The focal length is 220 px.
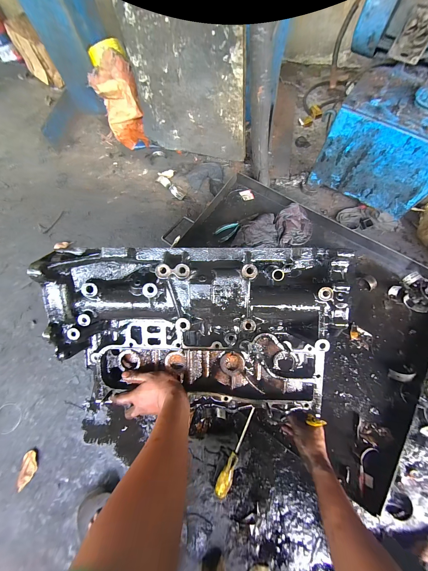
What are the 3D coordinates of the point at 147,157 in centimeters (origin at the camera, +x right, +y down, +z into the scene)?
(-29.1, -55.8, 97.4)

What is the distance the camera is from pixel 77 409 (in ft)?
2.141

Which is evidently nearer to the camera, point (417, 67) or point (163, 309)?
point (163, 309)

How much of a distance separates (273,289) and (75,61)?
1.225 metres

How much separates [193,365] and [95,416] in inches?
15.99

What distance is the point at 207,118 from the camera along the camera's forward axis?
0.809m

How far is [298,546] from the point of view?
21.04 inches

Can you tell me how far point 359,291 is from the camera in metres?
0.735

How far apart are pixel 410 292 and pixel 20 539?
130.3 cm

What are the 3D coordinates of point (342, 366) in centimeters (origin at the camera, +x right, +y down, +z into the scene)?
(37.8, 23.8, 65.8)

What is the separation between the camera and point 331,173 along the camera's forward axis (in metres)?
0.794

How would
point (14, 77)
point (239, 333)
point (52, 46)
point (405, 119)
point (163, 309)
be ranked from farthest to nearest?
point (14, 77), point (52, 46), point (405, 119), point (239, 333), point (163, 309)

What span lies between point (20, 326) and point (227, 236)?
0.757m

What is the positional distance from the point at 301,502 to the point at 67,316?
0.706 metres

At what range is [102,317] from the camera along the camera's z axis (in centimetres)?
37.5

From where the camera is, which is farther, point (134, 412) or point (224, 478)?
point (224, 478)

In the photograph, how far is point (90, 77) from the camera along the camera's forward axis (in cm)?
91.8

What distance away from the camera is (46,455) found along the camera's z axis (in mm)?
610

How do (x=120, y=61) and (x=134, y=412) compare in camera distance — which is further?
(x=120, y=61)

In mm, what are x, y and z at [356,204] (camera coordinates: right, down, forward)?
(543, -307, 849)

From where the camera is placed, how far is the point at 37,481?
60.0cm

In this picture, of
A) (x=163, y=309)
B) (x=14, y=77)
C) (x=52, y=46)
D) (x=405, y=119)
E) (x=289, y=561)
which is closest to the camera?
(x=163, y=309)

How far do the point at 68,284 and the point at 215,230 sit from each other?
54.8 centimetres
